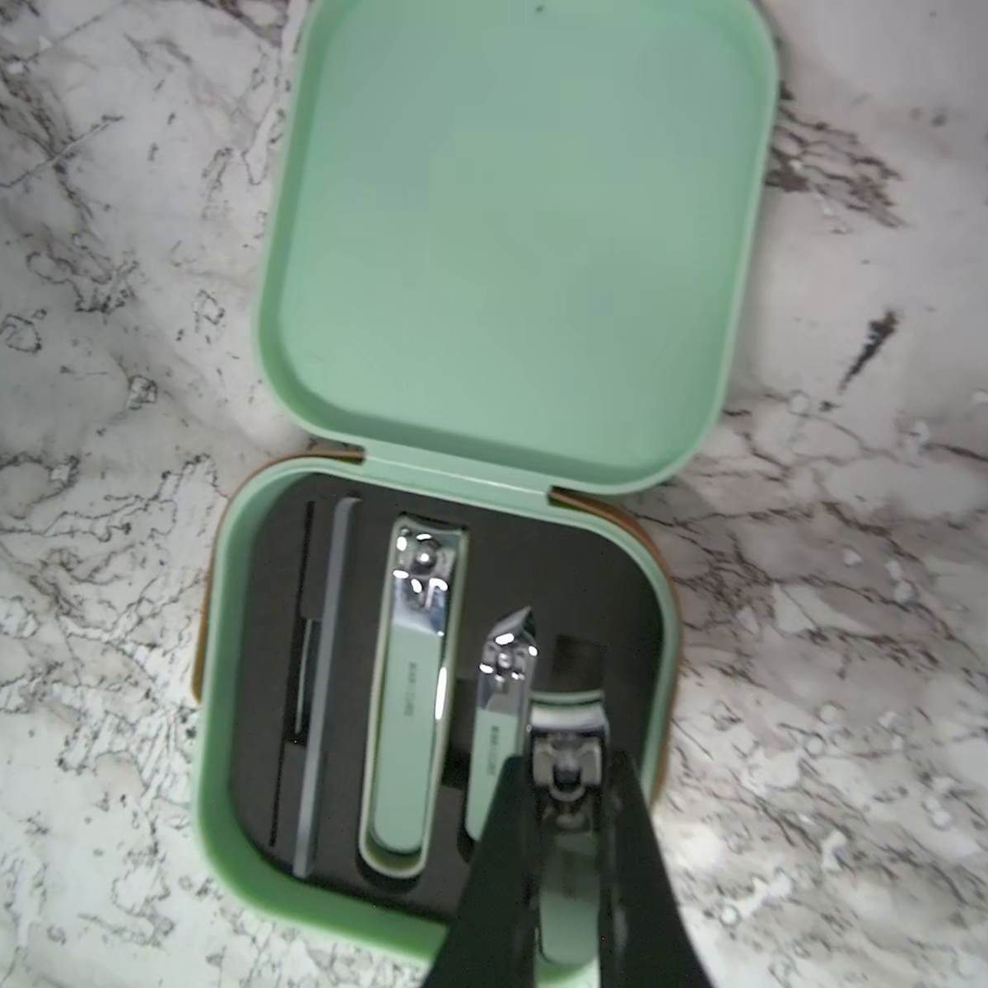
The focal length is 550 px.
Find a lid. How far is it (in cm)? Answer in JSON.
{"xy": [529, 152], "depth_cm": 13.1}
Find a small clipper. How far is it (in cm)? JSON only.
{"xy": [425, 550], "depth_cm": 12.6}
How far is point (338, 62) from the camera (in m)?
0.136
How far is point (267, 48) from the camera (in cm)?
13.9
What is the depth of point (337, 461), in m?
0.124
